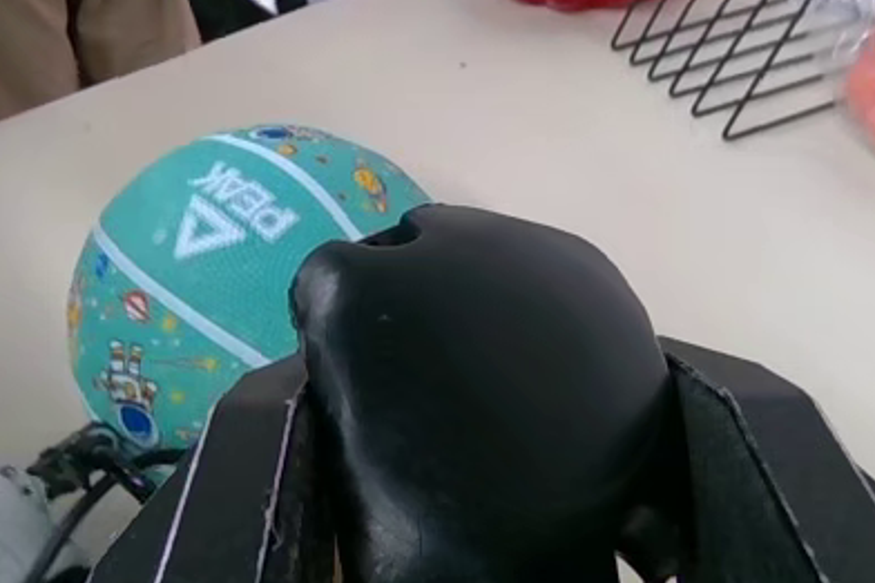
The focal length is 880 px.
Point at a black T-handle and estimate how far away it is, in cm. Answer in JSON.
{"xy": [472, 421], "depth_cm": 7.8}
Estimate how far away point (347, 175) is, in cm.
33.9
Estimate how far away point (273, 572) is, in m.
0.063
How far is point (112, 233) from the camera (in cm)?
34.2
